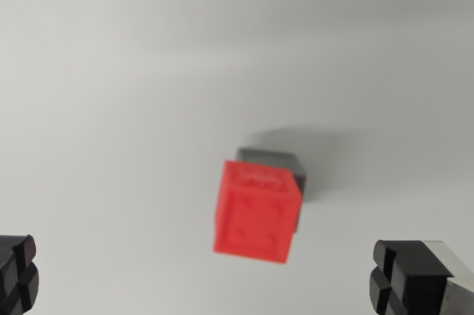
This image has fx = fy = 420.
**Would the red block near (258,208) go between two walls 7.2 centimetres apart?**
Yes.

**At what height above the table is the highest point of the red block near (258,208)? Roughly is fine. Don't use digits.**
Eleven centimetres.

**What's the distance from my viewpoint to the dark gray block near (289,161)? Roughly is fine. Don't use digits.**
Thirty-eight centimetres.

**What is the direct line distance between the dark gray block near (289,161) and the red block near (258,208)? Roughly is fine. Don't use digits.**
Nine centimetres.

